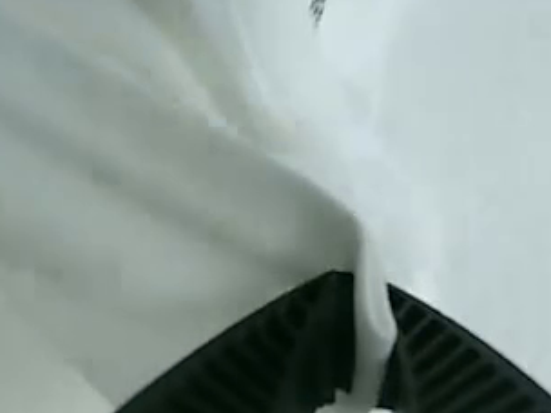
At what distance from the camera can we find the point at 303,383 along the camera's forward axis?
0.12 m

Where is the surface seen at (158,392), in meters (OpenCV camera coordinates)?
(-0.014, 0.023, 0.107)

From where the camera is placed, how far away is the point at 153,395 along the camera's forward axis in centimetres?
10.6

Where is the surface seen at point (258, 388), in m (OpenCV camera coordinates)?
(-0.002, 0.024, 0.109)

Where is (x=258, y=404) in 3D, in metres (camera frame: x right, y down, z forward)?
(-0.002, 0.025, 0.105)

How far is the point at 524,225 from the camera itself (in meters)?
0.23

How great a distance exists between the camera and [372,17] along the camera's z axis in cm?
21.9

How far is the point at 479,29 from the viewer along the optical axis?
223 mm

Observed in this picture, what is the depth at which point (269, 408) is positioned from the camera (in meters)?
0.10

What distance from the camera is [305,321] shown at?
12.4 cm

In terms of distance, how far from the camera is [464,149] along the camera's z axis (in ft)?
0.75

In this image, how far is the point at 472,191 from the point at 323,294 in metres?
0.11

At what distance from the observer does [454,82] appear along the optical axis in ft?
0.74

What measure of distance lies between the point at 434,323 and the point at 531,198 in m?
0.12
